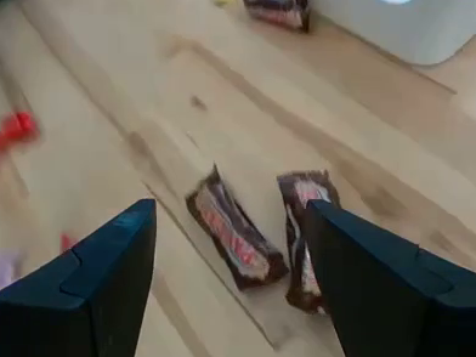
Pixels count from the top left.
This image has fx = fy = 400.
Which way in the frame, right or left, does the white bin located at (412, 13) need to be nudged to align with the gripper? Answer: left
From the brown candy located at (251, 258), is the gripper toward the left or right edge of the image? Answer: left
To bring the brown candy over to the white bin located at (412, 13), does the robot need to move it down or up in the image? Answer: up
Looking at this image, if the gripper moves 70 mm forward, will the fingertips stop short of the brown candy? Answer: yes
